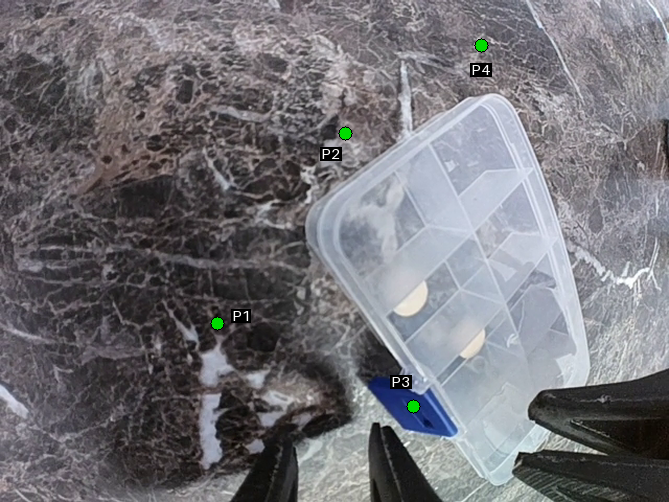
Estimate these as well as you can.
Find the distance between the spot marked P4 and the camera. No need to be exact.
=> Around 0.10 m.
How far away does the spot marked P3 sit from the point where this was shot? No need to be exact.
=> 0.09 m or so.
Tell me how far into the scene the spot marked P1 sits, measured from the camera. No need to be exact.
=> Somewhere near 0.08 m.
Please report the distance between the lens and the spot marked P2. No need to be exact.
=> The camera is 0.09 m from the spot marked P2.
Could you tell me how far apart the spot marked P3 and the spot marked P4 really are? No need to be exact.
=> Estimated: 0.12 m.
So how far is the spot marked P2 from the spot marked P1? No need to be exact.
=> Somewhere around 0.06 m.
